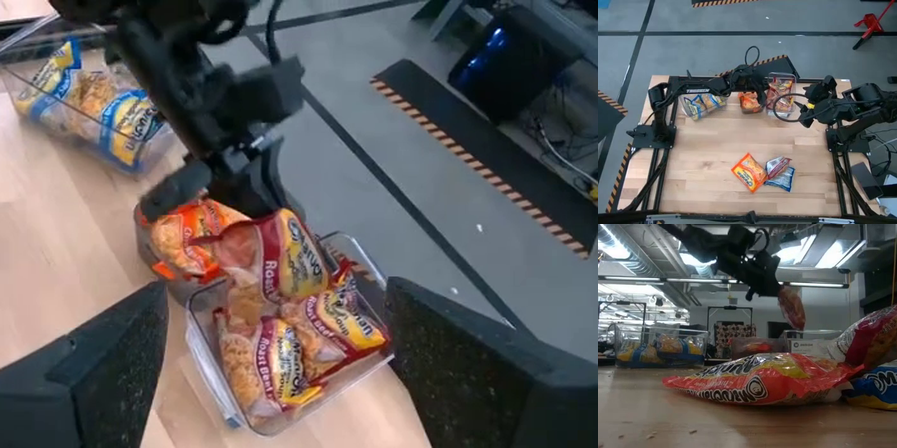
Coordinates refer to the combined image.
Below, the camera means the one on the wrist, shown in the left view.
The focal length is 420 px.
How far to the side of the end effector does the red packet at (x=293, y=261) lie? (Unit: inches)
right 1.4 inches

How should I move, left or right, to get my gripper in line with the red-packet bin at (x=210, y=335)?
left

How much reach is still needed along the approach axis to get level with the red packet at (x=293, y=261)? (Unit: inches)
8.9 inches

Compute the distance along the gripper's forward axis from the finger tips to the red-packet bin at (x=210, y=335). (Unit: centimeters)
28.8 centimeters

